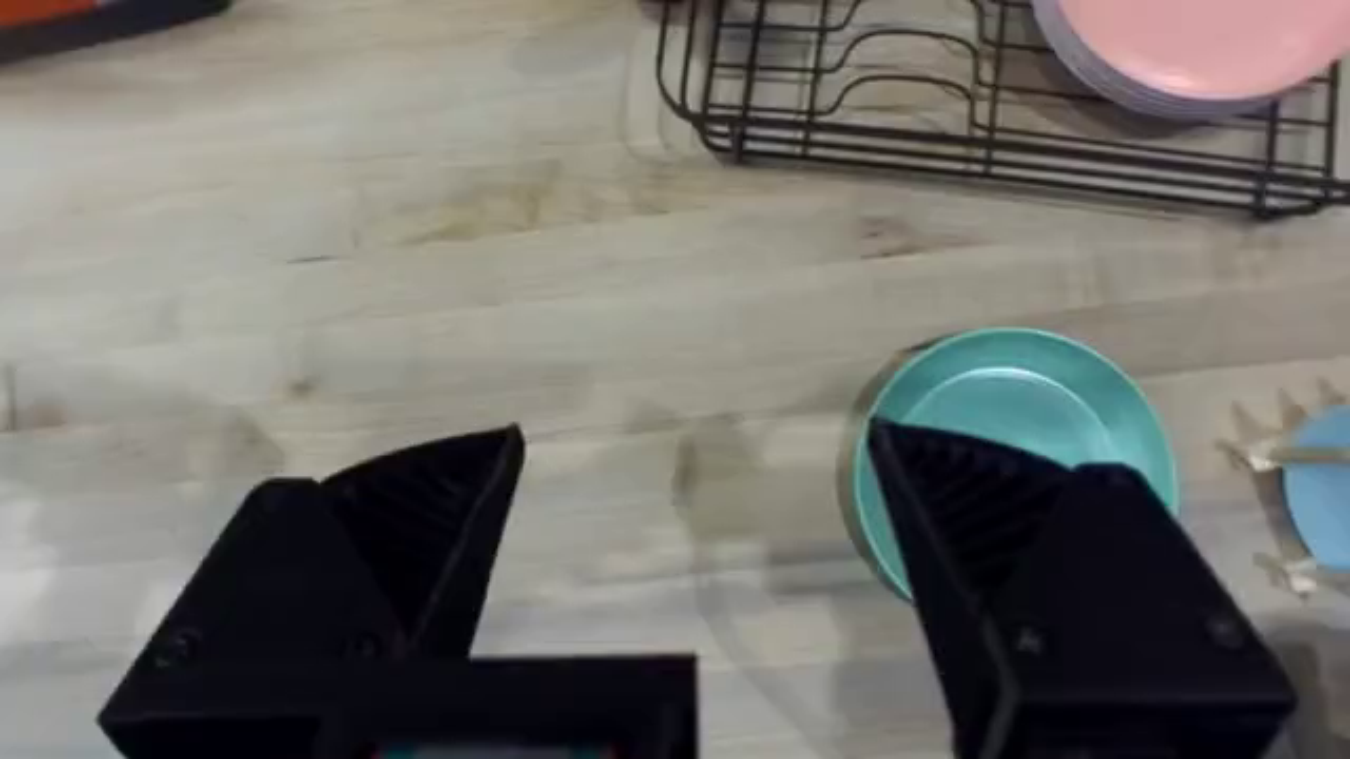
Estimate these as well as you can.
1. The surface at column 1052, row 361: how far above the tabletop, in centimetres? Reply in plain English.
Relative to the tabletop, the height of the surface at column 1052, row 361 is 1.5 centimetres.
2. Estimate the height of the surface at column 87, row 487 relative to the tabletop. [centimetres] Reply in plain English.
The surface at column 87, row 487 is 0.0 centimetres above the tabletop.
